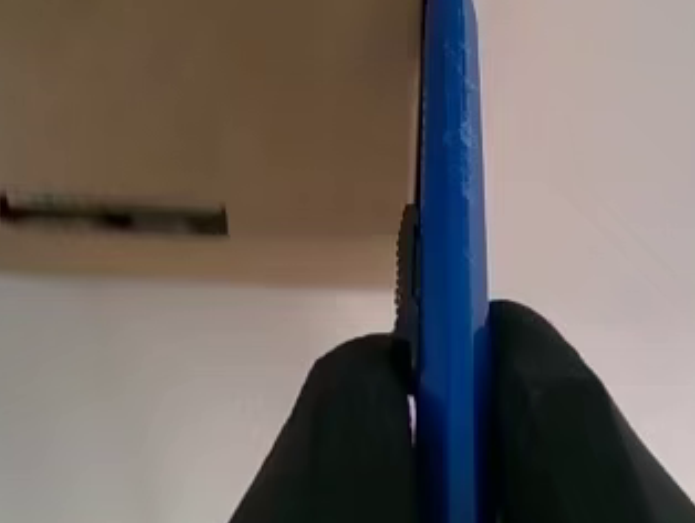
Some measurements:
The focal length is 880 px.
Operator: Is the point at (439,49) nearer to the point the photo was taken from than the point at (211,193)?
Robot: yep
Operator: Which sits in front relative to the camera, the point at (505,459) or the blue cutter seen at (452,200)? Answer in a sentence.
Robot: The point at (505,459) is closer.
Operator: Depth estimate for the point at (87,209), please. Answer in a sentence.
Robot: It's 137 mm away.
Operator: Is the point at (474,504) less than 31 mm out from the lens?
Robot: nope
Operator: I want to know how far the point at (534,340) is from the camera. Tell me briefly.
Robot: Estimated at 80 mm.
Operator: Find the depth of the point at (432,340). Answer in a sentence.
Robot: That's 80 mm.
